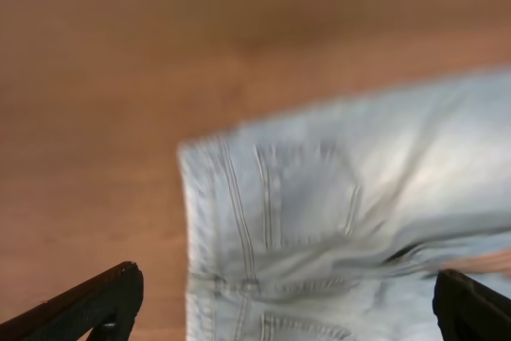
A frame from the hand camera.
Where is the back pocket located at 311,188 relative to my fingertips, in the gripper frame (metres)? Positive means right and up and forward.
[+0.027, -0.122, +0.276]
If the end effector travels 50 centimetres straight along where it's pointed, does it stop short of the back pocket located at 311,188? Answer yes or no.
no
